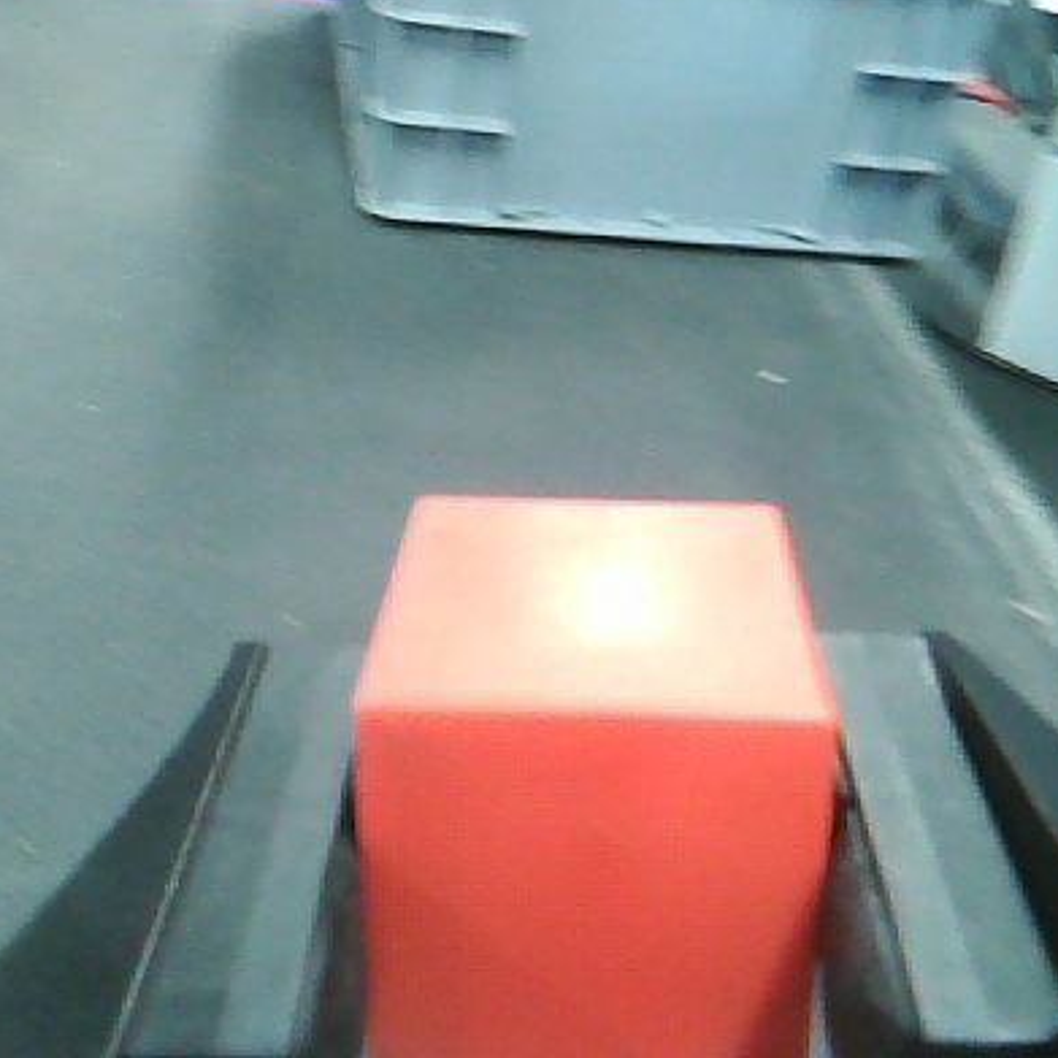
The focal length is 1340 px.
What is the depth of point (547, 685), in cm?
9.1
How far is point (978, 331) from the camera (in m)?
0.858
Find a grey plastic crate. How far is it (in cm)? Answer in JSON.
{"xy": [661, 28], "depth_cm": 87.4}
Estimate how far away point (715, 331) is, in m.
0.813
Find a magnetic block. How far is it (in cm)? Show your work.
Pixel: (591, 788)
Edge pixels: (353, 776), (840, 776)
Size in pixels = 840 − 353 = 487 px
True size ≈ 3.3 cm
Distance from the camera = focal length × true size / size in pixels = 1340 × 3.3 / 487 = 9.1 cm
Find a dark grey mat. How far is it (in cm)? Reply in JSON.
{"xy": [33, 355], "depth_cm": 66.2}
